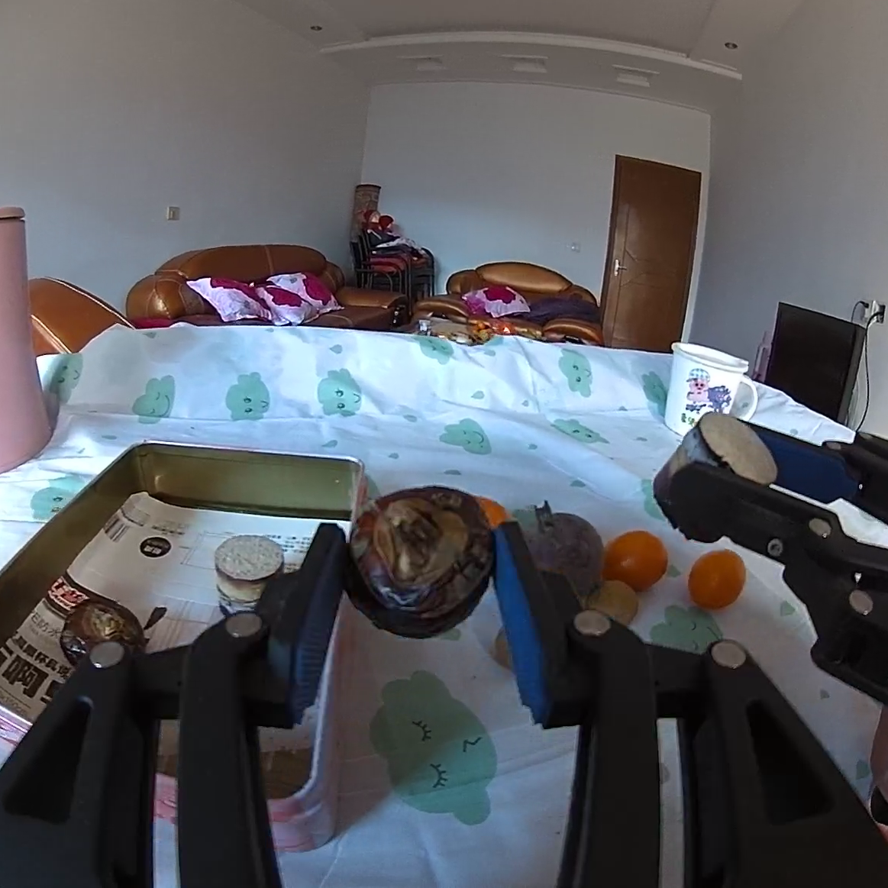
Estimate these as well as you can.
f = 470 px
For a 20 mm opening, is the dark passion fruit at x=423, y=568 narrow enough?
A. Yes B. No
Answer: B
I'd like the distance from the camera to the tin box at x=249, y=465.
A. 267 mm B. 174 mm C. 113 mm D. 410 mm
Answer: A
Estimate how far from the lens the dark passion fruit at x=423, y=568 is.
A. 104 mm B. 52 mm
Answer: A
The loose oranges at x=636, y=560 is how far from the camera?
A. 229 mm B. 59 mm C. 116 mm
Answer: A
